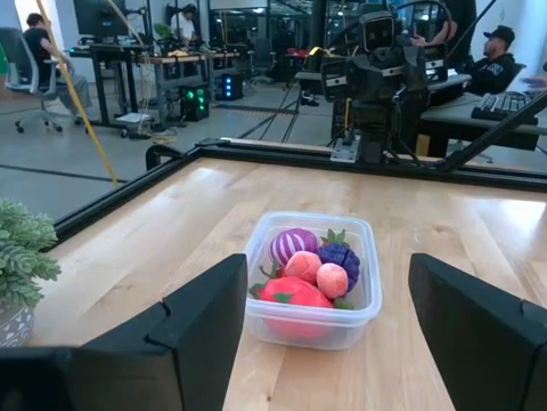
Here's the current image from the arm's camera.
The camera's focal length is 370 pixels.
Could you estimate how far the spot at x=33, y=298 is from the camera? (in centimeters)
26.1 cm

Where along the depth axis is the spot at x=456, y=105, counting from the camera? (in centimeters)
111.6 cm

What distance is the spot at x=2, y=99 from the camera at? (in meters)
4.847 m

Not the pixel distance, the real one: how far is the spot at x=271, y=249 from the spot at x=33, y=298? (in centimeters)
20.5 cm

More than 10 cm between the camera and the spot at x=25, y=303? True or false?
true

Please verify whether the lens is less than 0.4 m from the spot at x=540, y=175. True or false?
false

